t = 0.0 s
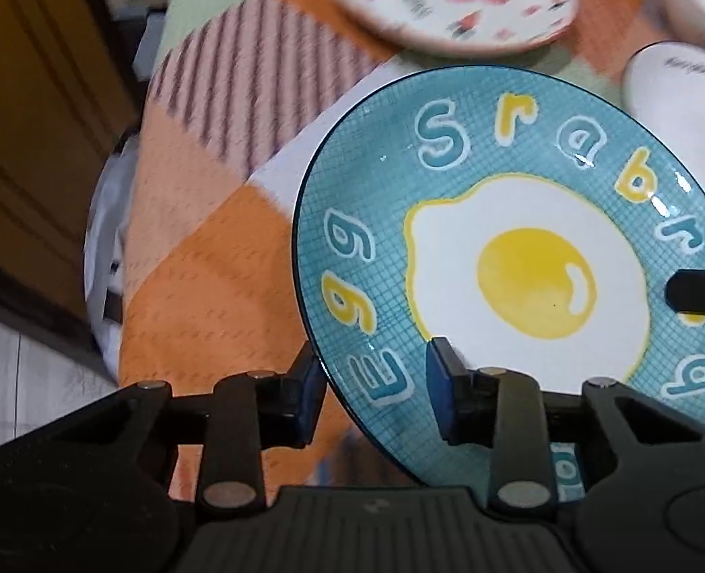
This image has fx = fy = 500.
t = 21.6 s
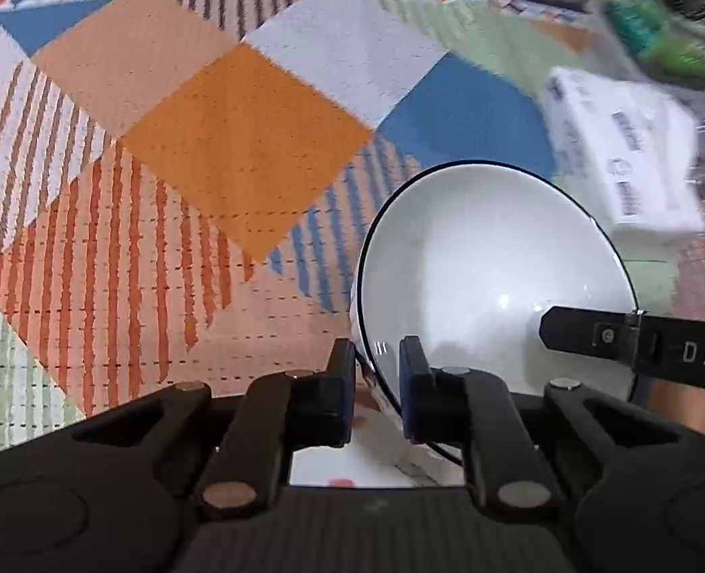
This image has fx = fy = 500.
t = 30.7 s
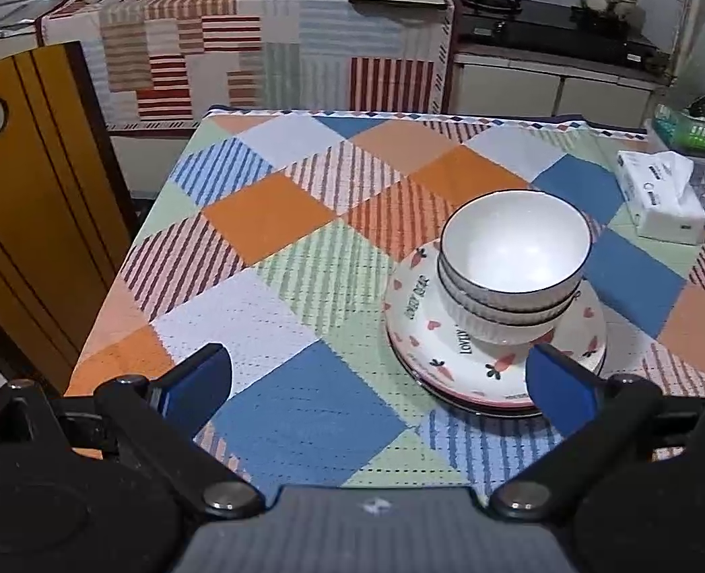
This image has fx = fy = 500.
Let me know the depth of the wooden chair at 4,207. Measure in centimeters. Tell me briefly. Close to 53.8 cm.
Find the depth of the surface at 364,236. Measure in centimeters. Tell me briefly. It's 56.5 cm away.
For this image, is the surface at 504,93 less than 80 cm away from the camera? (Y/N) N
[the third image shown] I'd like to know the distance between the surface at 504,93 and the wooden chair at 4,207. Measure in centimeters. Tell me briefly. They're about 139.3 cm apart.
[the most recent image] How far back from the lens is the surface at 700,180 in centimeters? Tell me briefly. 61.9 cm or so.
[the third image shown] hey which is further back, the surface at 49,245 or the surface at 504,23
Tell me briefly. I'd go with the surface at 504,23.
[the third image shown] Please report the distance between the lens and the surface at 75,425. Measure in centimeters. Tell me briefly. Its depth is about 9.1 cm.
